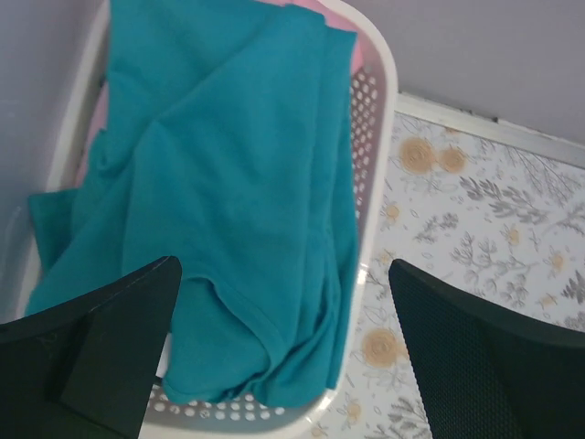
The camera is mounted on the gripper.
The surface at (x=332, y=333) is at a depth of 25.7 cm.
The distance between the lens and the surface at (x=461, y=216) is 37.8 cm.
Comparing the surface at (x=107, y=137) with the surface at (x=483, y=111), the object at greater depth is the surface at (x=483, y=111).
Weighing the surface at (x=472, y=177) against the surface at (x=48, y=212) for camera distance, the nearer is the surface at (x=48, y=212).
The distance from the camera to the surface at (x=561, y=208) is 39.1 cm.
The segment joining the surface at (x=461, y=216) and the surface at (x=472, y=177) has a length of 4.4 cm.
